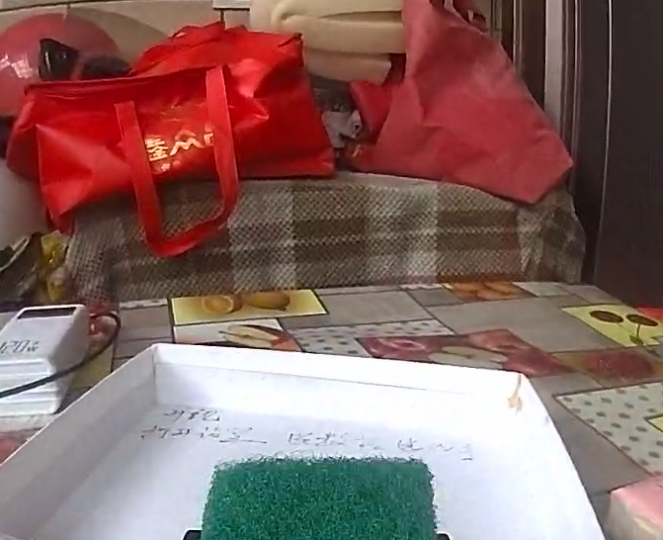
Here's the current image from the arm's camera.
Where in the image can you see a white box? x=559, y=452
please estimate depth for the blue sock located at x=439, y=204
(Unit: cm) I can't find the blue sock in this picture.
